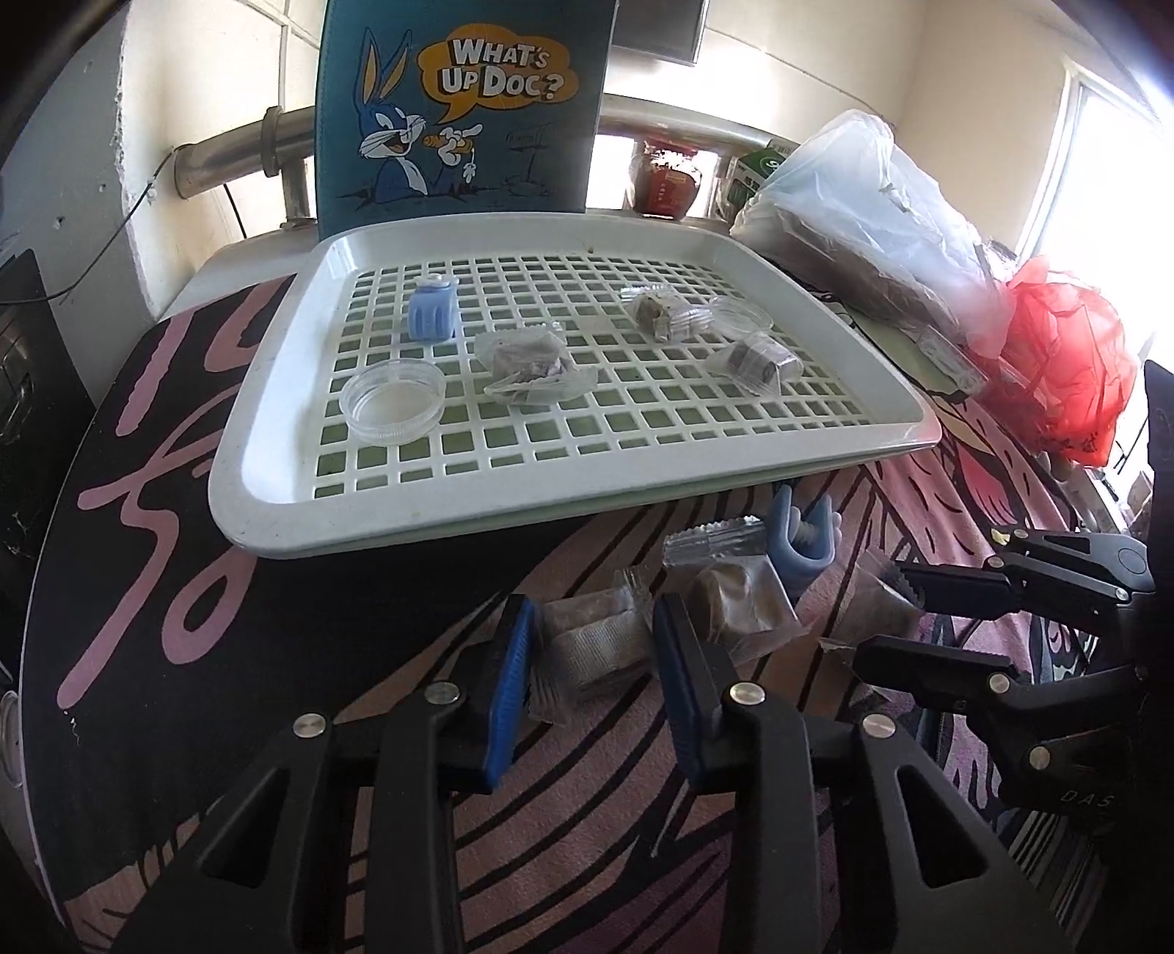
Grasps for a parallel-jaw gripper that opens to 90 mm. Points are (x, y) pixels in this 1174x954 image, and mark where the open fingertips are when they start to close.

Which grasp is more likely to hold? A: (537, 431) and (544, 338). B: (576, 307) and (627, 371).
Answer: A

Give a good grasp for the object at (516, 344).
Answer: [[448, 371], [623, 385]]

